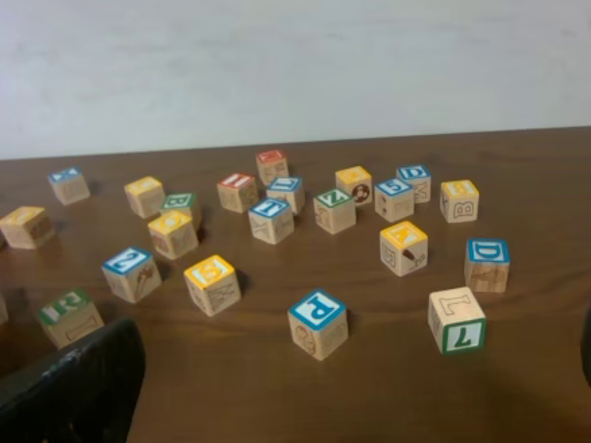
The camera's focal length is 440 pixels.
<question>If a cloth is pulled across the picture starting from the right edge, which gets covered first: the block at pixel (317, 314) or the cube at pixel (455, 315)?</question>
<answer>the cube</answer>
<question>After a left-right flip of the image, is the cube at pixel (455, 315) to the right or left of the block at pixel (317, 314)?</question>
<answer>left</answer>
